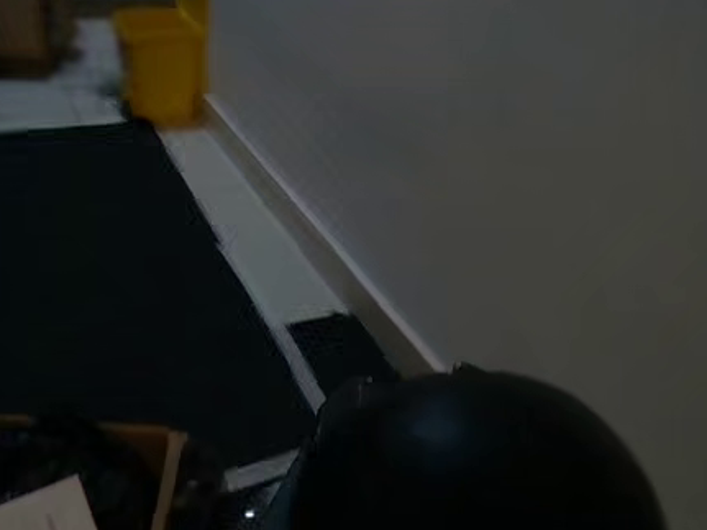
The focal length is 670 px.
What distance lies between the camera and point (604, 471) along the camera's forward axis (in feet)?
0.311

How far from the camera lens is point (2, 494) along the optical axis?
2.130 ft

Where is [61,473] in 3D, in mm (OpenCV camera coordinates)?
(-299, 213, 669)

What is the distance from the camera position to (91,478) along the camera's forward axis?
2.224ft

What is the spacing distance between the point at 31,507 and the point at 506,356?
0.572m

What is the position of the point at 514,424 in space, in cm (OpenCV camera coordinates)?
(2.3, 2.3, 9.5)

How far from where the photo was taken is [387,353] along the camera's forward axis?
3.648 feet

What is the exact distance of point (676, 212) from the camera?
62.4 centimetres

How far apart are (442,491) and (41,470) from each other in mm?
687

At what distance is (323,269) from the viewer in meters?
1.268

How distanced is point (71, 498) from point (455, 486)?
0.664 metres

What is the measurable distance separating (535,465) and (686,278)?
0.607 m

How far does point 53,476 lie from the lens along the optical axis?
664mm

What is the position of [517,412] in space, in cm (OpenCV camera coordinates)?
(2.4, 2.2, 9.7)

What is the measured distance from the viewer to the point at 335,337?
1.148 metres

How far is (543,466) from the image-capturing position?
3.59 inches
